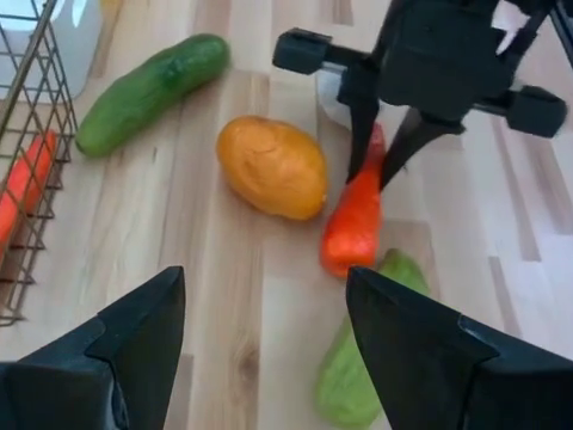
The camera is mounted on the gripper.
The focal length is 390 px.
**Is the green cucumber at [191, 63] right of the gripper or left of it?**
Left

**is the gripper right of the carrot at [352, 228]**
No

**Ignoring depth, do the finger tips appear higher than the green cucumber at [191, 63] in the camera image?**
No

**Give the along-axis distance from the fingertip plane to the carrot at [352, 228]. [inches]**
6 inches

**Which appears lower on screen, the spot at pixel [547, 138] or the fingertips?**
The fingertips

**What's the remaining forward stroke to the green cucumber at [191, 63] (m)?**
0.25 meters

